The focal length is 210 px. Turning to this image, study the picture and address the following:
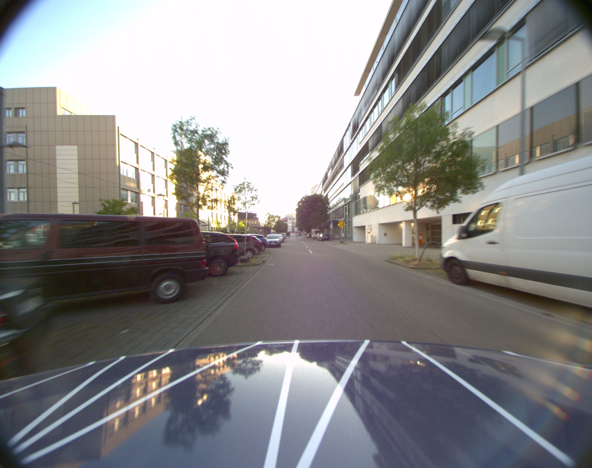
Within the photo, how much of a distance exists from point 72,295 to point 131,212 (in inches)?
1389

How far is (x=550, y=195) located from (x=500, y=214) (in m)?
0.86

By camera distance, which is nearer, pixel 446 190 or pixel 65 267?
pixel 65 267

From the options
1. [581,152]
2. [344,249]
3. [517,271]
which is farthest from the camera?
[344,249]

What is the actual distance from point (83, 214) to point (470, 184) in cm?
4988

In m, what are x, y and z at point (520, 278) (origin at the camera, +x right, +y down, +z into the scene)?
(4.21, 0.79, 3.91)

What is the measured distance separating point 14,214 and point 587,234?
60.3 meters

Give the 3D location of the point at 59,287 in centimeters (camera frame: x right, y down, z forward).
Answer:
(-415, 89, 364)

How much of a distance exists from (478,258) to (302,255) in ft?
37.4

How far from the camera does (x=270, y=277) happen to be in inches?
328

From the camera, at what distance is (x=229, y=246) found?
7.80 m

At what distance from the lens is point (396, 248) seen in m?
17.5

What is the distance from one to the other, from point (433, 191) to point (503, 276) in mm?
5387

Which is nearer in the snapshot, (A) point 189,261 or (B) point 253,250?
(A) point 189,261

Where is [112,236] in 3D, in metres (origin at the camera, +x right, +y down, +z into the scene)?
(-3.70, 0.01, 4.17)

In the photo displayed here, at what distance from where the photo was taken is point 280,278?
796 cm

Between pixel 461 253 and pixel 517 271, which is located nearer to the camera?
pixel 517 271

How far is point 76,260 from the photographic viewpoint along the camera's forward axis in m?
3.80

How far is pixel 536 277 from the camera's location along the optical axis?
3.64m

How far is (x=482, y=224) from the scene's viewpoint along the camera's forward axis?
15.6ft

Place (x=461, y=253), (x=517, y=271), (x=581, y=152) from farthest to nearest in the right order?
(x=581, y=152) → (x=461, y=253) → (x=517, y=271)

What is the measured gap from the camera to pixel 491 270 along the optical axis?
4.50m

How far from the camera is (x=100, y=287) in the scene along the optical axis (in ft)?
12.8
